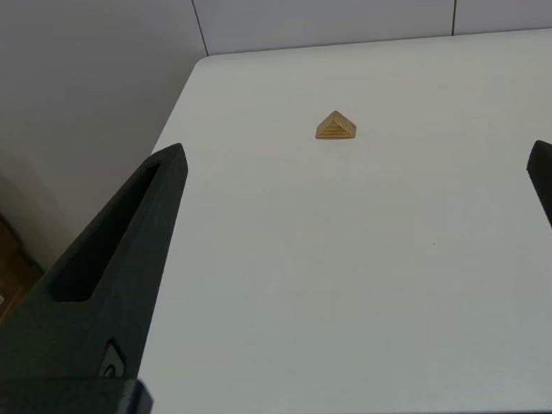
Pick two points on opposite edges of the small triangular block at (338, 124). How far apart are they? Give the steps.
True size ≈ 4.3 cm
Opposite edges: (319, 124), (354, 124)
Size in pixels = 354 − 319 = 35 px
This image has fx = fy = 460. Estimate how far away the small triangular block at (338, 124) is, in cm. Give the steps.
Distance from the camera = focal length × true size / size in pixels = 460 × 4.3 / 35 = 56.5 cm
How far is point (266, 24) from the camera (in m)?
0.71
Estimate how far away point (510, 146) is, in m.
0.51
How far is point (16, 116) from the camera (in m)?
0.85
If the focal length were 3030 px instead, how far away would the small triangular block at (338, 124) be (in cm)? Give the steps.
Distance from the camera = focal length × true size / size in pixels = 3030 × 4.3 / 35 = 372.3 cm
